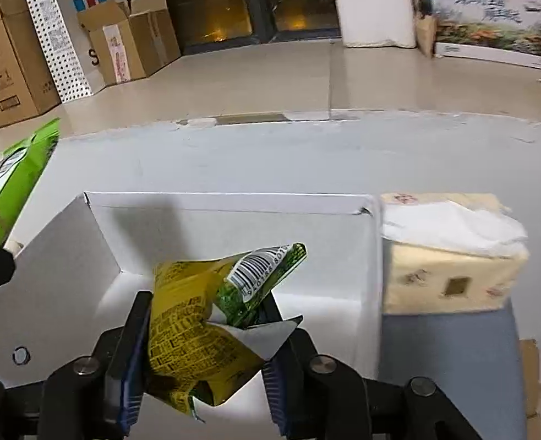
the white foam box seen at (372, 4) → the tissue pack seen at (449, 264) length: 22.4 inches.
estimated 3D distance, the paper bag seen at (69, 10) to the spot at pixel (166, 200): 26.1 inches.
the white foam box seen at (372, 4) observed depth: 22.4 inches.
